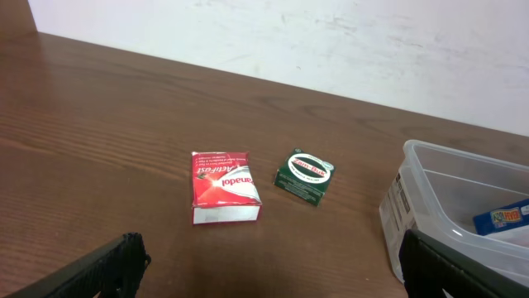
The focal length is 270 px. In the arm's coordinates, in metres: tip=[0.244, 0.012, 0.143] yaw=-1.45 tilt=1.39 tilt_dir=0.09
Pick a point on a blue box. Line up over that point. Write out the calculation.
Blue box: pixel (506, 218)
Going straight down, the gripper lands: below the image
Error right in the image ≈ 0.301 m
Error up in the image ≈ 0.142 m
Image right, in the arm's axes = (cos(yaw), sin(yaw)) = (cos(-1.45), sin(-1.45)) = (0.121, -0.993)
Image up, in the arm's axes = (-sin(yaw), cos(yaw)) = (0.993, 0.121)
Move = error right * image right + error up * image up = 0.301 * (0.121, -0.993) + 0.142 * (0.993, 0.121) = (0.177, -0.282) m
Goal = tip + move = (0.244, 0.012) + (0.177, -0.282) = (0.421, -0.270) m
Distance to move = sqrt(0.177^2 + (-0.282)^2) = 0.333 m
Lined up to begin with (within 0.02 m)? 0.333 >= 0.02, so no
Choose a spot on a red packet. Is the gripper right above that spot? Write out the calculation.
Red packet: pixel (226, 202)
Going straight down, the gripper lands: below the image
Error right in the image ≈ -0.015 m
Error up in the image ≈ 0.127 m
Image right, in the arm's axes = (cos(yaw), sin(yaw)) = (cos(-1.45), sin(-1.45)) = (0.121, -0.993)
Image up, in the arm's axes = (-sin(yaw), cos(yaw)) = (0.993, 0.121)
Move = error right * image right + error up * image up = -0.015 * (0.121, -0.993) + 0.127 * (0.993, 0.121) = (0.124, 0.030) m
Goal = tip + move = (0.244, 0.012) + (0.124, 0.030) = (0.368, 0.042) m
Distance to move = sqrt(0.124^2 + 0.030^2) = 0.128 m
Lined up (within 0.02 m)? 0.128 >= 0.02, so no
